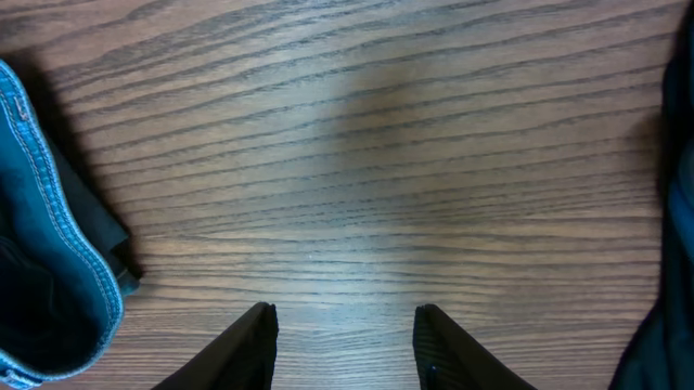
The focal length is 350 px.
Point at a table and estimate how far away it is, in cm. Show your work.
Pixel: (380, 163)
Endpoints: (104, 195), (657, 195)
Size in the image = 657 - 104 = 553 px
Actual size: about 29.1 cm
Distance = focal length * actual size / size in the image = 350 * 29.1 / 553 = 18.4 cm
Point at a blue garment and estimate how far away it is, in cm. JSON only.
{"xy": [65, 260], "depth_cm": 18.5}
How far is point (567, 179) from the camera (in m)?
0.174
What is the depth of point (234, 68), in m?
0.166
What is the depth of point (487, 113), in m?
0.165
